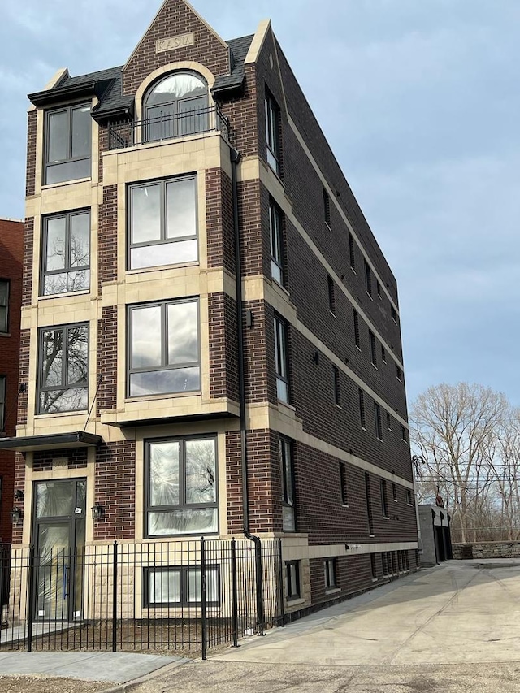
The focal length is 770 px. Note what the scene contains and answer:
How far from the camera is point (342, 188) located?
2898 cm

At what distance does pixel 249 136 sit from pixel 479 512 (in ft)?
186

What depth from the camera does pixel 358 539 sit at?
24.8m

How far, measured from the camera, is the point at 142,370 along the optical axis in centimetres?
1688

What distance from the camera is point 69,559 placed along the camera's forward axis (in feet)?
56.1

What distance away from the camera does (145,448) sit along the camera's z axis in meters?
17.1

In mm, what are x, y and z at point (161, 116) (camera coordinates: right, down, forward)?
(-2454, -5716, 19094)

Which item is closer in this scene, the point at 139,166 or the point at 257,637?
the point at 257,637

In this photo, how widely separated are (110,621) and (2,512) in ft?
29.2

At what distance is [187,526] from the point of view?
1645 centimetres

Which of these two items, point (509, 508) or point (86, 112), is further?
point (509, 508)

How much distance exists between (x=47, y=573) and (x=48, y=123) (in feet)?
37.7

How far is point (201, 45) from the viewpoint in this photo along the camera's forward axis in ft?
63.5

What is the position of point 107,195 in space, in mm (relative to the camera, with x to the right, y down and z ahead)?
(-3657, -3628, 18438)

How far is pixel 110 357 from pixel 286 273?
513 cm

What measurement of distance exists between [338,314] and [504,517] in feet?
164

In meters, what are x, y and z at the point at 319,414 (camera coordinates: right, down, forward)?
(1.66, 1.90, 21.39)

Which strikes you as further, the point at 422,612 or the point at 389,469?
the point at 389,469

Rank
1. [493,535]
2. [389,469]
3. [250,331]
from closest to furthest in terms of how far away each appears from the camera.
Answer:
[250,331] → [389,469] → [493,535]

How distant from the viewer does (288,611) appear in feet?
54.2

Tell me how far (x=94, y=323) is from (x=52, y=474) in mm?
3669

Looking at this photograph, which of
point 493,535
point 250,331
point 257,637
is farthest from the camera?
point 493,535

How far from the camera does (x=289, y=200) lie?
20.6 metres
